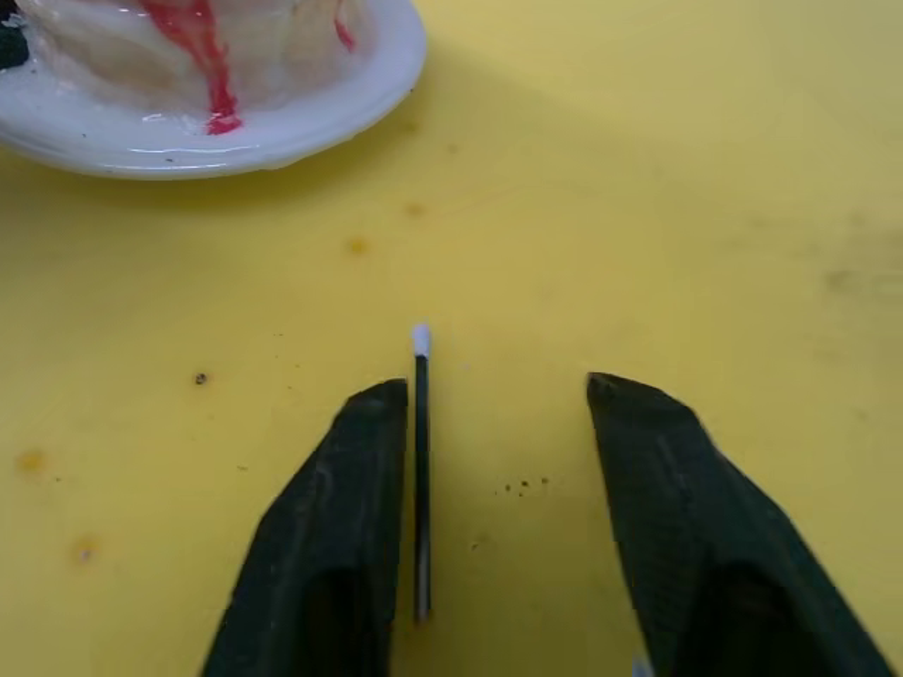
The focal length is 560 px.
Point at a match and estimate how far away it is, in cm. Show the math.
Position in the image: (421, 467)
Endpoints: (421, 325), (421, 621)
Size in the image = 621 − 325 = 296 px
Real size ≈ 5.5 cm
Depth = focal length × real size / size in the image = 560 × 5.5 / 296 = 10.4 cm
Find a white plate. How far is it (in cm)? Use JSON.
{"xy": [284, 134], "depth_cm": 12.9}
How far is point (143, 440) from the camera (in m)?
0.098
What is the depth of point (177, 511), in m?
0.092
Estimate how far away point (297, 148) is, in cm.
12.8
